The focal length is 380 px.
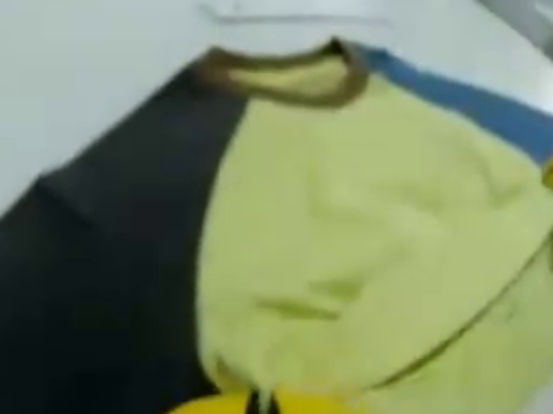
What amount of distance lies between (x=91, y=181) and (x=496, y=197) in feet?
0.828

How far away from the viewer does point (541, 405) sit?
0.499ft

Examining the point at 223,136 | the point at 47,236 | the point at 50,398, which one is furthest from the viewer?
the point at 223,136

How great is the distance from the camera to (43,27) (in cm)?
26.1

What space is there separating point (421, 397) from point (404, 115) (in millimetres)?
204

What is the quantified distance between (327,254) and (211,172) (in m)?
0.072

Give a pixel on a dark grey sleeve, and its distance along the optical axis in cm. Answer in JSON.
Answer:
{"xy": [33, 334], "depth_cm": 12.0}

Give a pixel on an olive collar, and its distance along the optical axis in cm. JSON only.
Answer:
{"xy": [280, 77], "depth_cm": 26.0}

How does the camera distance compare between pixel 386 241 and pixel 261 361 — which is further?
pixel 386 241

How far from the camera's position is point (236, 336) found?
133 millimetres

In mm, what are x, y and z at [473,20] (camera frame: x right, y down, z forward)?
(373, -357, 585)

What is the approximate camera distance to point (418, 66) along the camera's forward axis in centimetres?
34.5

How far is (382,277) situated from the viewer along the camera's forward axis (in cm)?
16.2

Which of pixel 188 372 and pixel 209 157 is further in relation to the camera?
pixel 209 157

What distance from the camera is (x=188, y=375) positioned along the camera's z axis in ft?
0.416

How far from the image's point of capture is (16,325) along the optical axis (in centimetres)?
12.0

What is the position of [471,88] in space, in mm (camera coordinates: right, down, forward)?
(207, -129, 352)

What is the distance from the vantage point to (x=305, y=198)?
19.3 cm
